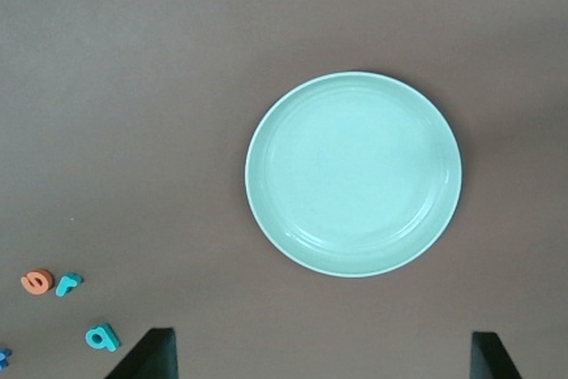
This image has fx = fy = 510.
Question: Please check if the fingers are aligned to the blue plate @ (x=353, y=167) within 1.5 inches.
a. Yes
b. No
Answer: a.

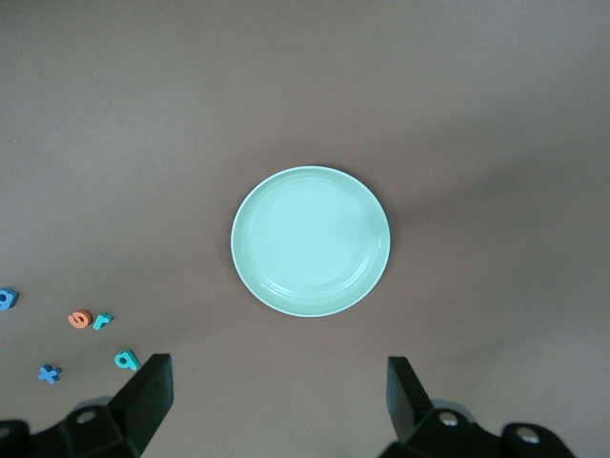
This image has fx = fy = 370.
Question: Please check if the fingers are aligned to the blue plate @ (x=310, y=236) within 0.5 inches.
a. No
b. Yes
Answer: a.

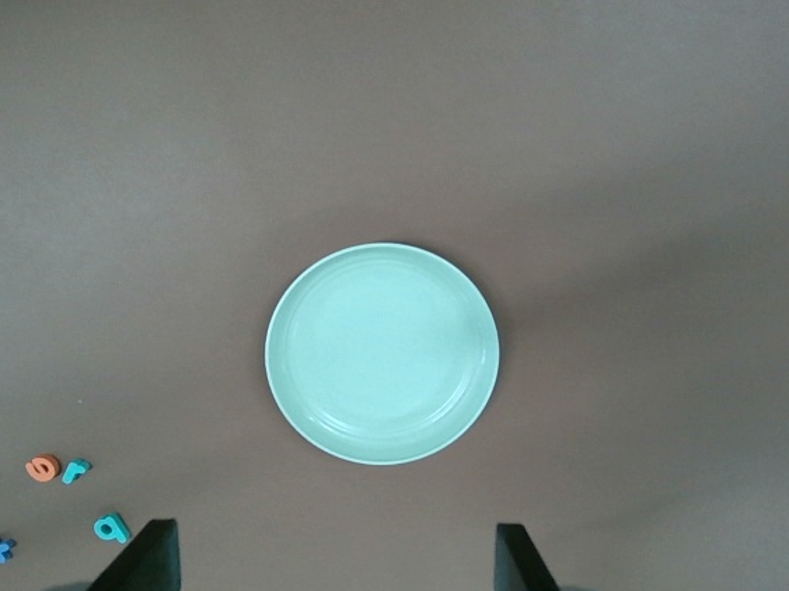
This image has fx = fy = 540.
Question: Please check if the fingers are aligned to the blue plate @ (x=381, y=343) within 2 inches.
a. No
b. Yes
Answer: b.

